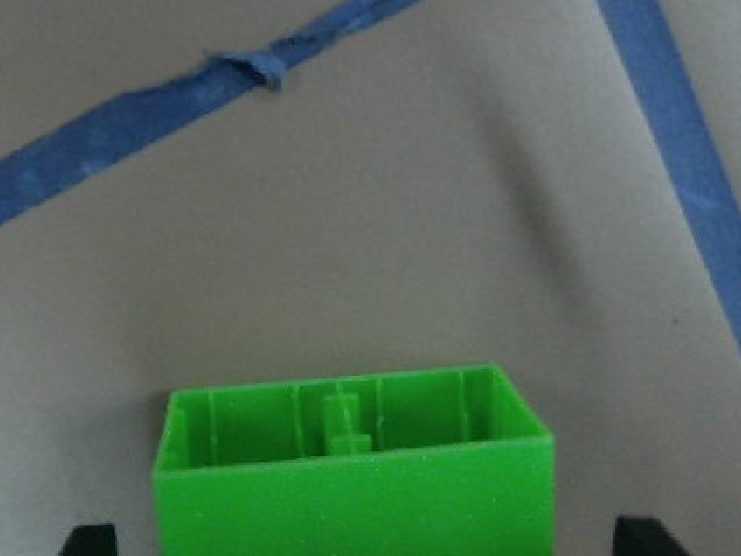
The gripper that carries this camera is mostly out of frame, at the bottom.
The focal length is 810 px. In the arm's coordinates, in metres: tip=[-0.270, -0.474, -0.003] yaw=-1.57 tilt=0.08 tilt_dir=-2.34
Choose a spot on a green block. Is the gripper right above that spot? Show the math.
Green block: at (350, 518)
Going straight down, the gripper lands at: (360, 539)
Gap right in the image ≈ -0.005 m
Gap up in the image ≈ 0.020 m
Image right, in the arm's axes = (cos(yaw), sin(yaw)) = (cos(-1.57), sin(-1.57)) = (0.001, -1.000)
Image up, in the arm's axes = (-sin(yaw), cos(yaw)) = (1.000, 0.001)
Move = gap right · image right + gap up · image up = -0.005 · (0.001, -1.000) + 0.020 · (1.000, 0.001) = (0.020, 0.005) m
Target = tip + move = (-0.270, -0.474) + (0.020, 0.005) = (-0.250, -0.469) m
Distance to move = √(0.020² + 0.005²) = 0.021 m
Lined up (within 0.02 m)? 0.021 ≥ 0.02, so no
